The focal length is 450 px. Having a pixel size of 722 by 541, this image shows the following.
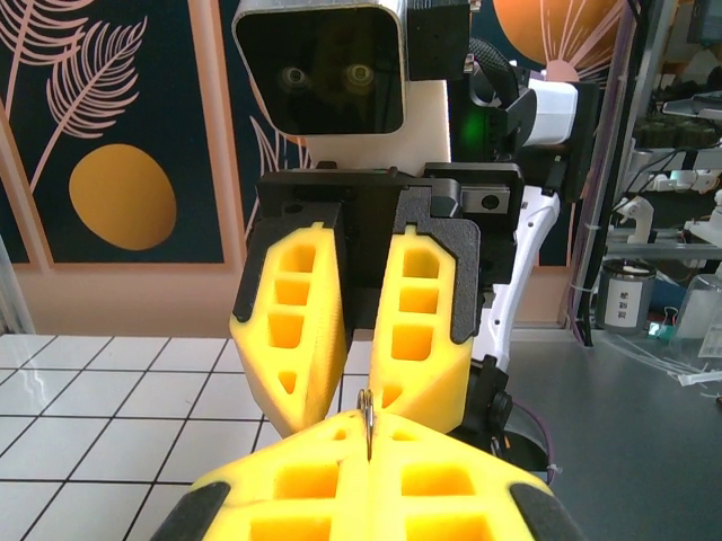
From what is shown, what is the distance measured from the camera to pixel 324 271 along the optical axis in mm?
132

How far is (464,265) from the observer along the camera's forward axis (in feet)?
0.419

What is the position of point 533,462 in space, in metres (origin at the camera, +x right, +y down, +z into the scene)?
(0.201, 0.219, 0.510)

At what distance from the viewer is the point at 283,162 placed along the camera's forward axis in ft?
2.313

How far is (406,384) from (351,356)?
24.10 inches

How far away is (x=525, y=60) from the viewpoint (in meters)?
0.632

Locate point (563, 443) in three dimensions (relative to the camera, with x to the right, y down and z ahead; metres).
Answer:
(0.251, 0.209, 0.542)

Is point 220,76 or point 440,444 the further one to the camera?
point 220,76

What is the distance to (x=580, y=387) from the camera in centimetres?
63.9

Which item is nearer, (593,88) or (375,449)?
(375,449)

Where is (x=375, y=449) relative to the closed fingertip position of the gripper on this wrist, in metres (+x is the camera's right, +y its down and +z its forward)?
(0.001, -0.005, -0.020)

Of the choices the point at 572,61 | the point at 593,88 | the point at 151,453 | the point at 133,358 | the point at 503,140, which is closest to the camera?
the point at 503,140

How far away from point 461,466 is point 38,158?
863mm

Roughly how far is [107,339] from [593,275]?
819mm

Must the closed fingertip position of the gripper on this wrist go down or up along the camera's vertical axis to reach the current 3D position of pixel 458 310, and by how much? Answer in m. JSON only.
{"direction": "up", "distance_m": 0.024}

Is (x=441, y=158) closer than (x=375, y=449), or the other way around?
(x=375, y=449)

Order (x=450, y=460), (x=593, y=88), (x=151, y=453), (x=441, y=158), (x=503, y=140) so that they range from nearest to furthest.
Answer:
(x=450, y=460)
(x=441, y=158)
(x=503, y=140)
(x=593, y=88)
(x=151, y=453)

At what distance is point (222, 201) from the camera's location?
0.735m

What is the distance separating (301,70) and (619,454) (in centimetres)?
58.5

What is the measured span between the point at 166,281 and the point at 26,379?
249 millimetres

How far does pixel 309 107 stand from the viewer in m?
0.137

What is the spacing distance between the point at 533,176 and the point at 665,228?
0.913 m

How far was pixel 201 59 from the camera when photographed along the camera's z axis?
0.644 meters

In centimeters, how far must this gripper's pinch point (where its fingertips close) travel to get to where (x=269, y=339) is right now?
4.3

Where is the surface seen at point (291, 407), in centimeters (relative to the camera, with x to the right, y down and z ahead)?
(-1.7, 3.3, 11.0)

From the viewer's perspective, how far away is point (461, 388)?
0.119 metres

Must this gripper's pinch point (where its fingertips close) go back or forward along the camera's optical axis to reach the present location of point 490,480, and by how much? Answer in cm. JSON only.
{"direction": "back", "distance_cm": 2.9}
